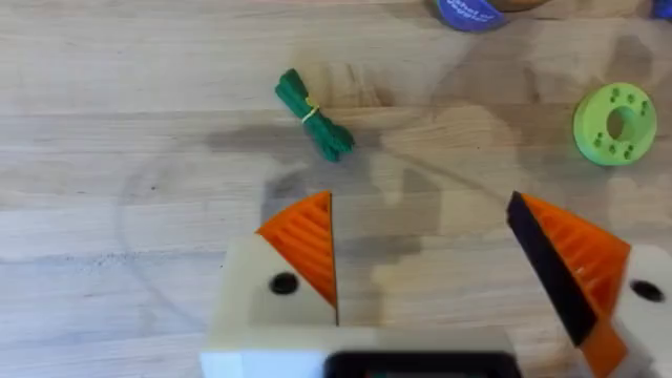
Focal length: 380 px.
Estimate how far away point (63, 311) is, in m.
0.380
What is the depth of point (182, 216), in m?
0.387
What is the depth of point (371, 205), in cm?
40.9
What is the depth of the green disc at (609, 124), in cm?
41.7
